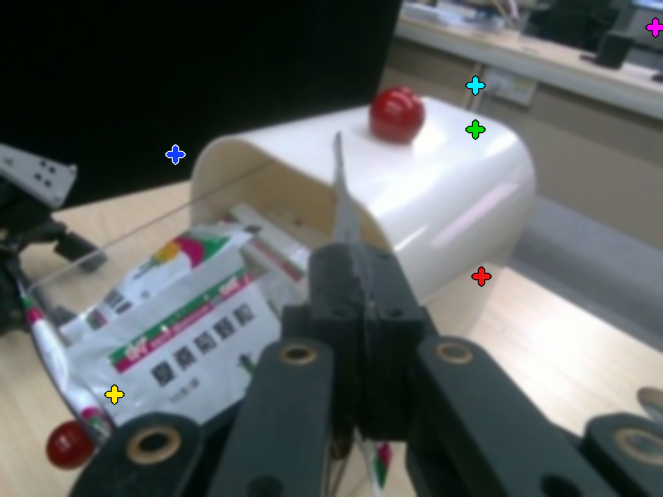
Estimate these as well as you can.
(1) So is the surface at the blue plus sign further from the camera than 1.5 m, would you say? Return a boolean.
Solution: False
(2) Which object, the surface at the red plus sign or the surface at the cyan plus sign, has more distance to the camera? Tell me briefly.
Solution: The surface at the cyan plus sign is farther.
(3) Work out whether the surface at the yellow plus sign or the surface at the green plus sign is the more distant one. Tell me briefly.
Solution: The surface at the green plus sign is further away.
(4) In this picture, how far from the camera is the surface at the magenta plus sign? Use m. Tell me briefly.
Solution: Roughly 3.708 m.
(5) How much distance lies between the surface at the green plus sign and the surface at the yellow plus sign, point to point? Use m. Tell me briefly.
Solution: approx 0.214 m
